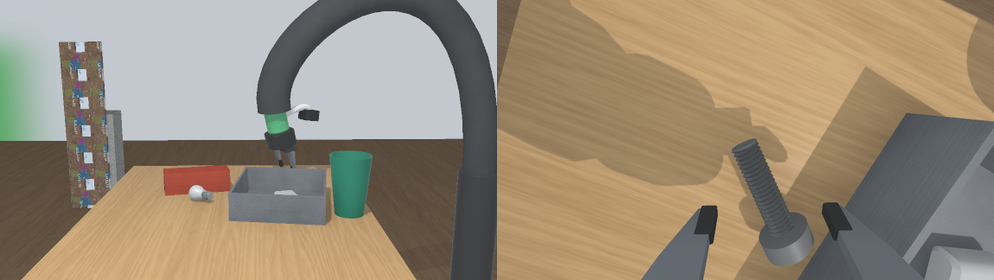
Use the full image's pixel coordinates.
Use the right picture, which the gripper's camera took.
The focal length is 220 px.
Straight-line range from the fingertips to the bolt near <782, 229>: 2.2 centimeters.
